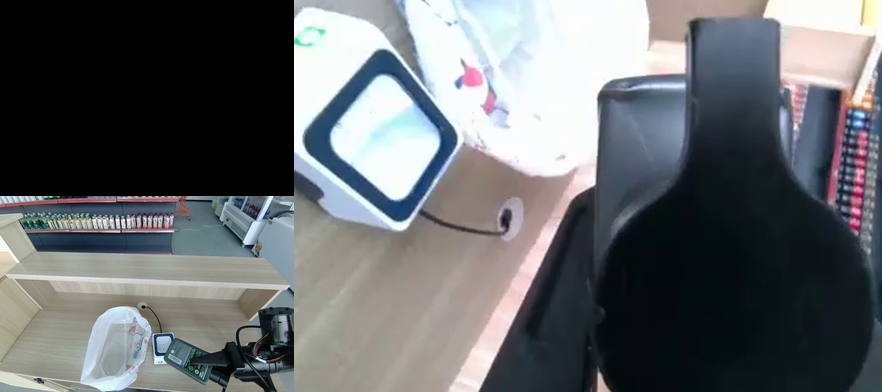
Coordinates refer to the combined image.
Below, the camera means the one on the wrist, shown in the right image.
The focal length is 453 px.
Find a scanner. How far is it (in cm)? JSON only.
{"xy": [345, 131], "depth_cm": 26.2}
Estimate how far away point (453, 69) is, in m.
0.321
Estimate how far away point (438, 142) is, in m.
0.324
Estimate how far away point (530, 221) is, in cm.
63.4
